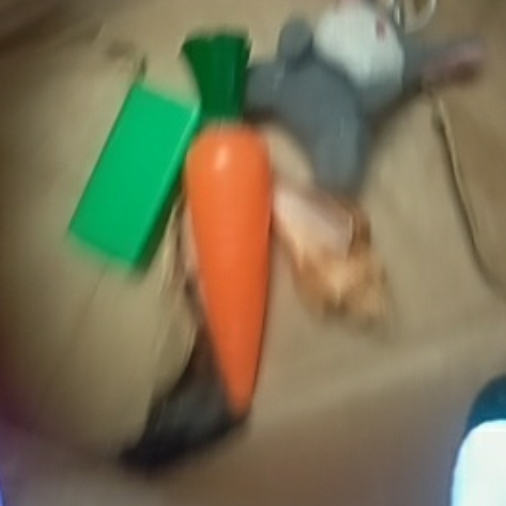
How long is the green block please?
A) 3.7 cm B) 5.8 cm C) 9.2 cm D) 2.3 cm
B

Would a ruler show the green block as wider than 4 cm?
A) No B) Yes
A

